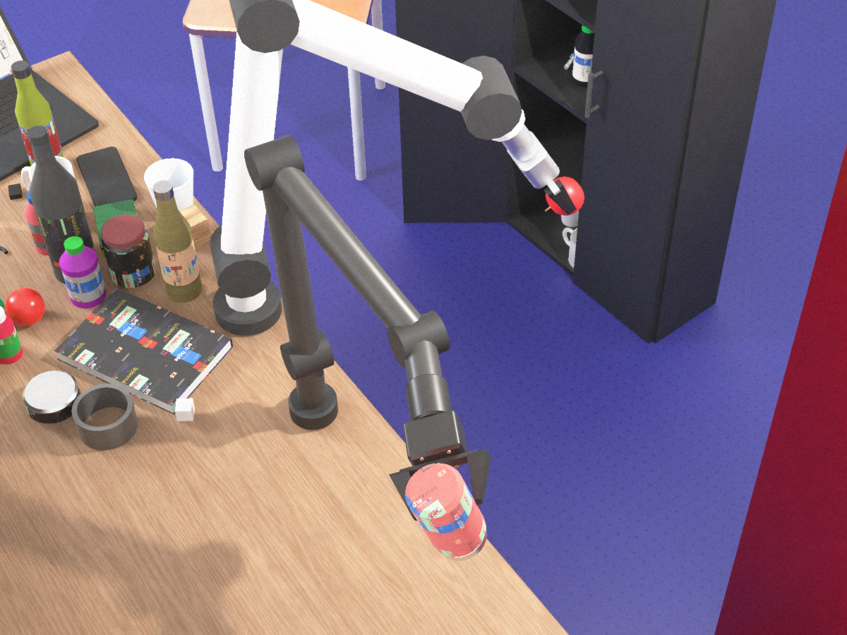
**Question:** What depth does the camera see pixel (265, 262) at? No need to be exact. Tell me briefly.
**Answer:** Somewhere near 7ft.

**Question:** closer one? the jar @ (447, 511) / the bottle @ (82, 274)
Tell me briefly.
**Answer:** The jar, I think.

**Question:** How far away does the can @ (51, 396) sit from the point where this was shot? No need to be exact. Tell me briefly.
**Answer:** About 7ft.

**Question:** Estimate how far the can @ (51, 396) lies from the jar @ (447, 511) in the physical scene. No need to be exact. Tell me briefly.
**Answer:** ~3ft

